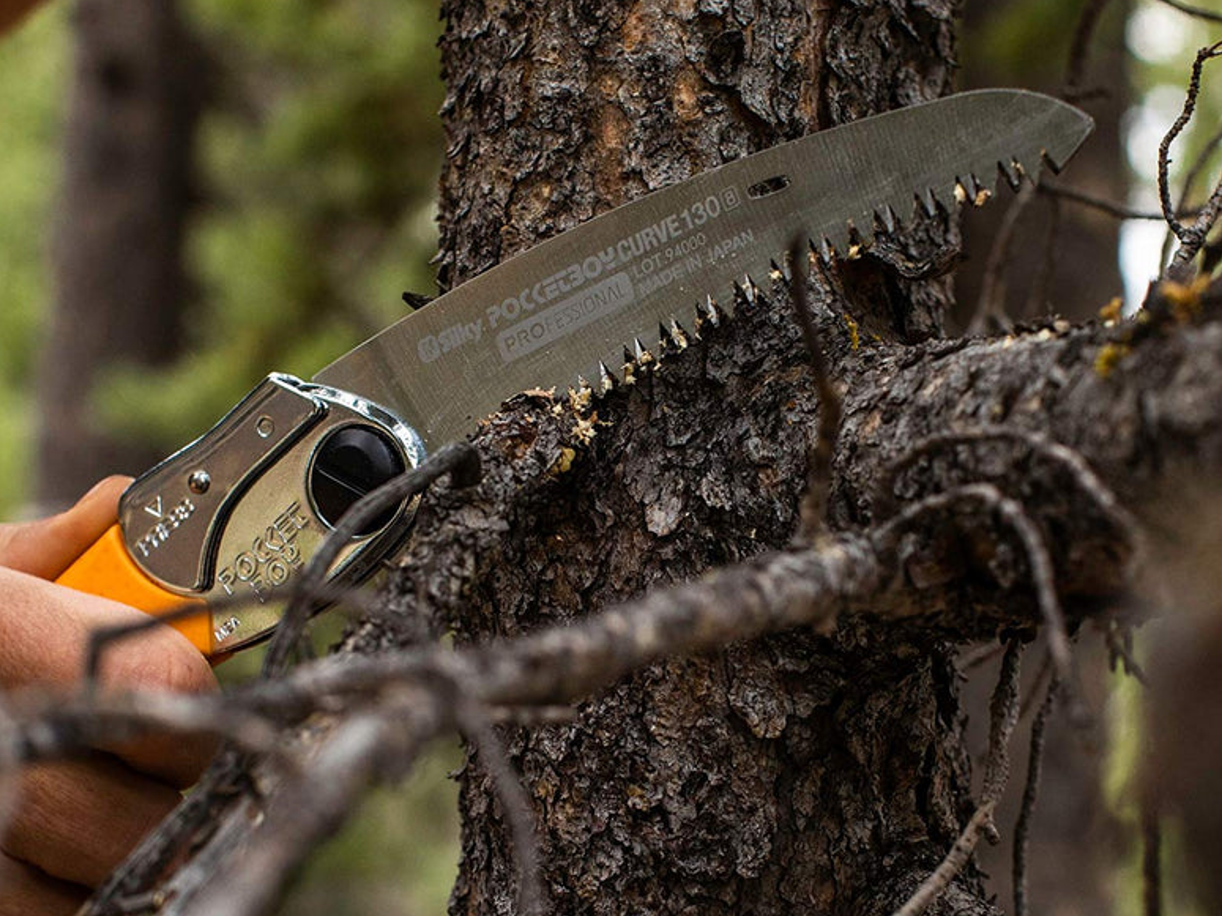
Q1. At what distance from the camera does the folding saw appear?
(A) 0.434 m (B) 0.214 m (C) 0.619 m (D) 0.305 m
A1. (D) 0.305 m

